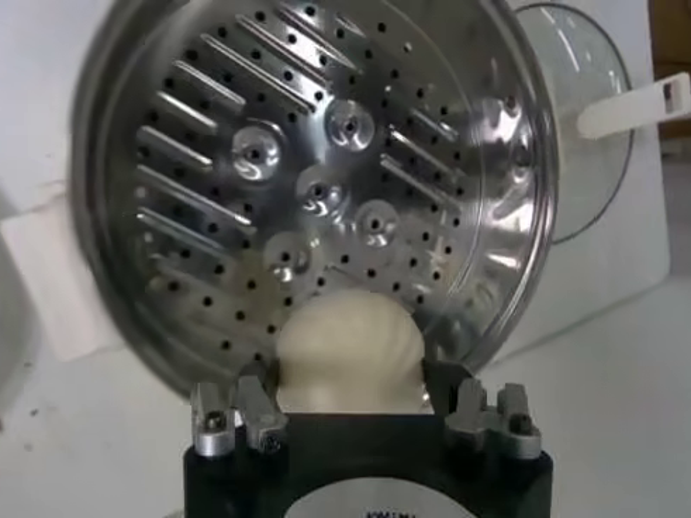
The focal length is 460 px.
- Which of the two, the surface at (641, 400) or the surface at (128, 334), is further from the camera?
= surface at (641, 400)
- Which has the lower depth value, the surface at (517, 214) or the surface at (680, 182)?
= surface at (517, 214)
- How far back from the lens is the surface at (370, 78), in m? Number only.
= 0.333
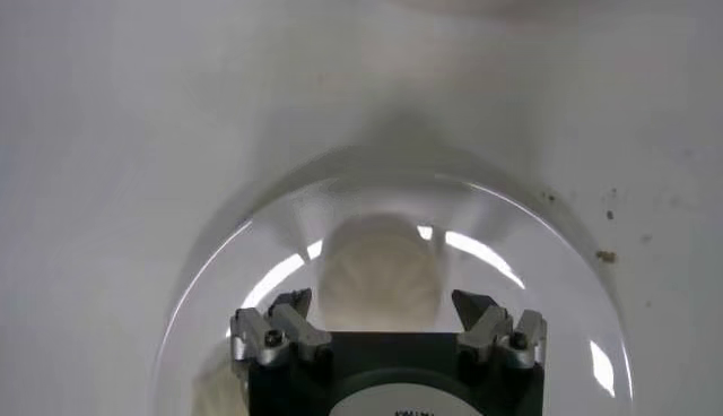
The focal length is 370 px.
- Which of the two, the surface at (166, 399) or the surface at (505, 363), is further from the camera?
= surface at (166, 399)
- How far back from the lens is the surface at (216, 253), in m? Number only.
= 0.229
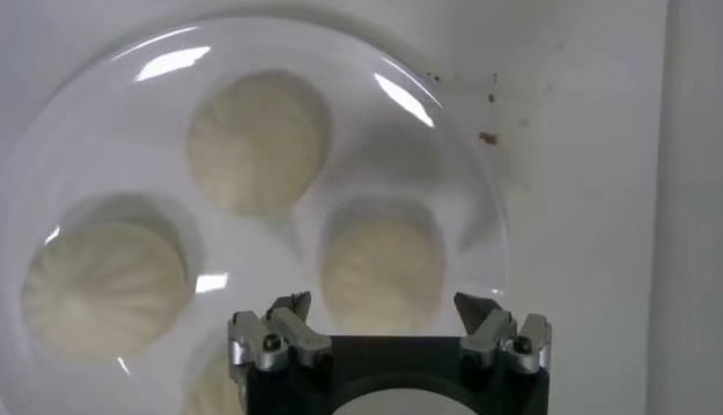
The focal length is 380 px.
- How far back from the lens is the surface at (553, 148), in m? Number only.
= 0.288
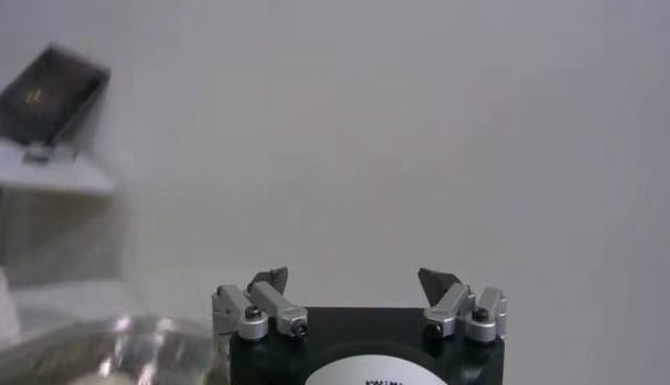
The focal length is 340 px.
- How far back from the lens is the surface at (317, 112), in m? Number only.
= 0.580
